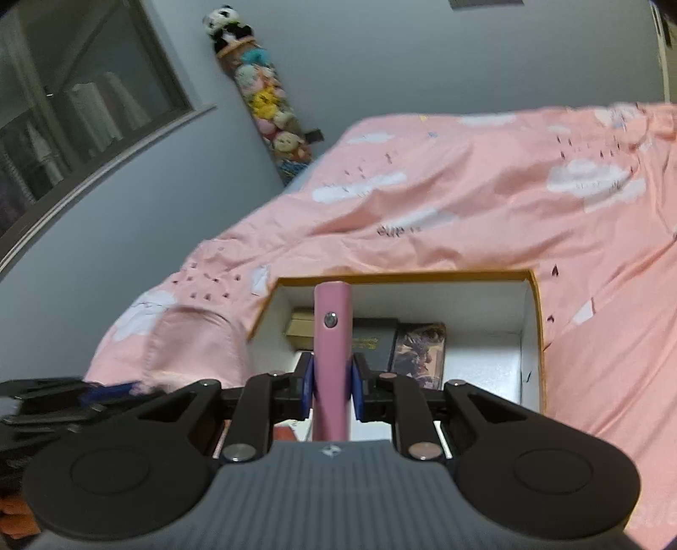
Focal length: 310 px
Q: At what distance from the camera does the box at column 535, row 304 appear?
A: 241 millimetres
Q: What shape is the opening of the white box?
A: Roughly rectangular
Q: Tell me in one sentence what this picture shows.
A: A robotic gripper grasps a narrow pink object in front of an open box, with a pink-covered bed behind it.
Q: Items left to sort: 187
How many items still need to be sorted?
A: There are 187 items left to sort.
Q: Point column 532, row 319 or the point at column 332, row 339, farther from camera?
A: Point column 532, row 319
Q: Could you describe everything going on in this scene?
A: A black gripper holds a slim pink item with a round metal snap in front of an open white box with a gold-coloured rim. Behind it is bedding in pink with a cloud pattern, in a room with grey-blue walls. A tall holder of stuffed toys with a panda on top stands in the corner near a window.
